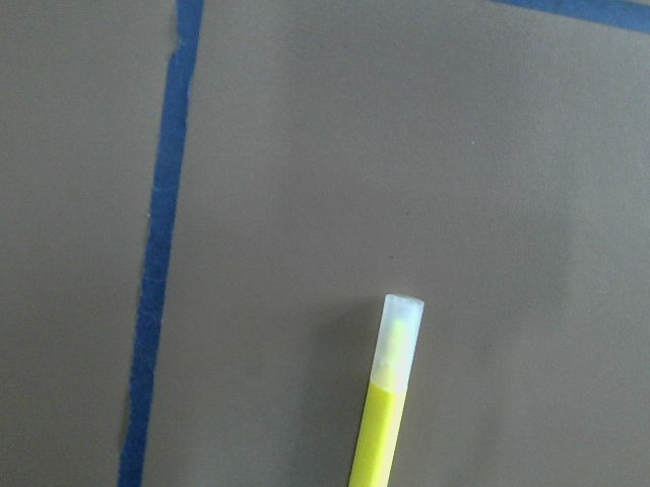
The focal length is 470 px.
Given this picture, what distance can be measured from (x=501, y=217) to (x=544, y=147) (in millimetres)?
33

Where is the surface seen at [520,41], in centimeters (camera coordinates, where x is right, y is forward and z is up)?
(7.6, 18.4, 7.9)

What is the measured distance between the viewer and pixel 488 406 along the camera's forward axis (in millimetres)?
203

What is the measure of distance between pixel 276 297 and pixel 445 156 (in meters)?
0.089

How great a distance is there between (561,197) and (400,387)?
0.102m

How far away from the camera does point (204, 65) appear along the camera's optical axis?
0.179 metres

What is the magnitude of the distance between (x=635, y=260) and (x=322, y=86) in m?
0.150

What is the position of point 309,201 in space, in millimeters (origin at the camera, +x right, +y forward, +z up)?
(-7, 188, 16)

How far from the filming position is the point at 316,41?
0.180 metres

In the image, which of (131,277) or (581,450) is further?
(581,450)

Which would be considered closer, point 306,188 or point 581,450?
point 306,188

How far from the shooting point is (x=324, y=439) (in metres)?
0.201

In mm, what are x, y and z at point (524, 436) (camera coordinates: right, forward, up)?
(87, 206, -86)

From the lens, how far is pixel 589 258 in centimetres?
19.7

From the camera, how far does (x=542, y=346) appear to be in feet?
0.658

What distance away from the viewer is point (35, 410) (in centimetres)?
19.2

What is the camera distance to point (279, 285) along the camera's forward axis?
19.1 cm

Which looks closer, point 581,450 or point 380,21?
point 380,21

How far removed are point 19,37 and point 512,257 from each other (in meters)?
0.210

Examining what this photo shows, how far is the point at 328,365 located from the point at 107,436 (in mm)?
97

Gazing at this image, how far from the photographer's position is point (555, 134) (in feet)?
0.621
